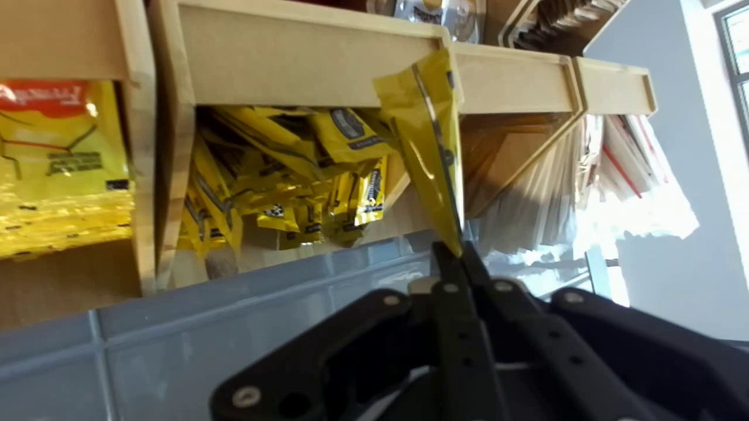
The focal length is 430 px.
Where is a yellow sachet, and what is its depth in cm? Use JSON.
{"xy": [414, 91], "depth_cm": 14.7}
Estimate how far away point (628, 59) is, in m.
2.002
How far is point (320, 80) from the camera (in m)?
0.206
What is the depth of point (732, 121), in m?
1.946
